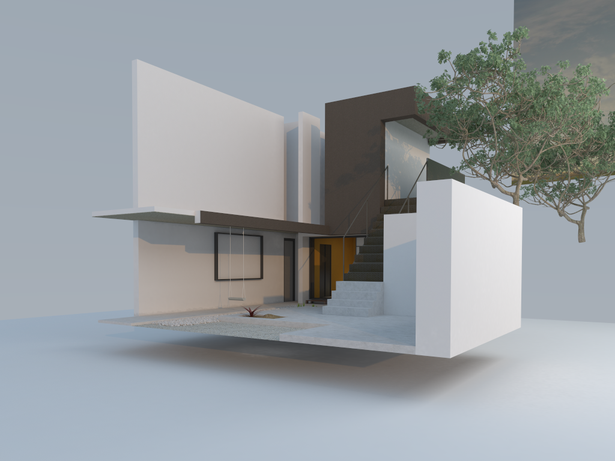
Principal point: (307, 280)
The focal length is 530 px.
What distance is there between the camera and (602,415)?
662 cm

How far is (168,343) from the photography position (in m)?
12.5

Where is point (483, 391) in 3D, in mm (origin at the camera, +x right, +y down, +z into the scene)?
(2608, 1641, 7871)

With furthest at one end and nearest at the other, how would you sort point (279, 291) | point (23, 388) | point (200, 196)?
point (279, 291)
point (200, 196)
point (23, 388)

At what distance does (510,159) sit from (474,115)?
145 cm

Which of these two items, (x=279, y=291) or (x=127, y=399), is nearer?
(x=127, y=399)

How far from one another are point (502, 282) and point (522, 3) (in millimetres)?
19993

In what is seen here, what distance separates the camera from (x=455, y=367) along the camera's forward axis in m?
9.67

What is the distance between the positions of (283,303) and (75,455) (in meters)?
11.1

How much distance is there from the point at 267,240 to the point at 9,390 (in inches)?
362

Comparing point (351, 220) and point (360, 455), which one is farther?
point (351, 220)

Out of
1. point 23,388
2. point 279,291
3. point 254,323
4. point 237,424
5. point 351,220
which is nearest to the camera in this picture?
point 237,424

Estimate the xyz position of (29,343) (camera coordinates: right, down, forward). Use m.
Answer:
(-6.55, 1.49, 12.51)

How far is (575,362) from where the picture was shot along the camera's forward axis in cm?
1017

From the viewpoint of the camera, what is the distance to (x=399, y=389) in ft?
26.1

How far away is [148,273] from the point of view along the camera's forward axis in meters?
12.3

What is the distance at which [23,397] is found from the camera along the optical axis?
7.43 meters

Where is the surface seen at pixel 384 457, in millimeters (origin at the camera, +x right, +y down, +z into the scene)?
(749, 1720, 5146)

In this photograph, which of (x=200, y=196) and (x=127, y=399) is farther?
(x=200, y=196)

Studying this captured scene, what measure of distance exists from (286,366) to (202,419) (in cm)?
346

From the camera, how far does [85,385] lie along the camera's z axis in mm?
8181

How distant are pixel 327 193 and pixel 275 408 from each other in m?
9.34

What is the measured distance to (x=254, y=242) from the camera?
1546 cm
